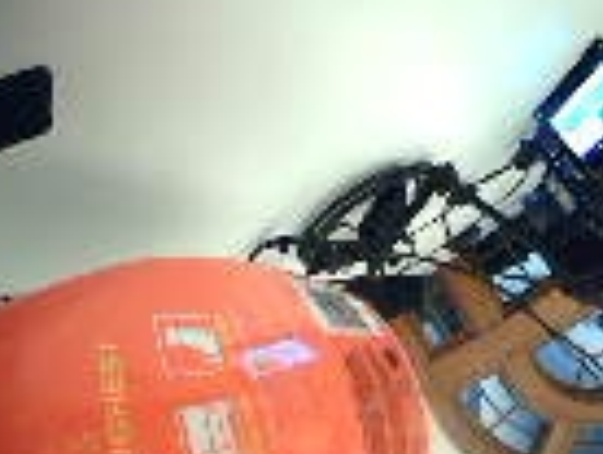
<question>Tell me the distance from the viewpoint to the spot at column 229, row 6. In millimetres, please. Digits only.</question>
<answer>98</answer>
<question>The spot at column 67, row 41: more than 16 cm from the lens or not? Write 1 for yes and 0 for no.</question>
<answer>0</answer>
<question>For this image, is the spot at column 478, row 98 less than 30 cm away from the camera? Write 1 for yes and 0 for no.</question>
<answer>1</answer>
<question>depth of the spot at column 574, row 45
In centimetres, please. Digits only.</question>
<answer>22.6</answer>
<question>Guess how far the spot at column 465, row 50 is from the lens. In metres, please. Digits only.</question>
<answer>0.175</answer>
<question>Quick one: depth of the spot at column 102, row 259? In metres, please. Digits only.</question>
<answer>0.181</answer>
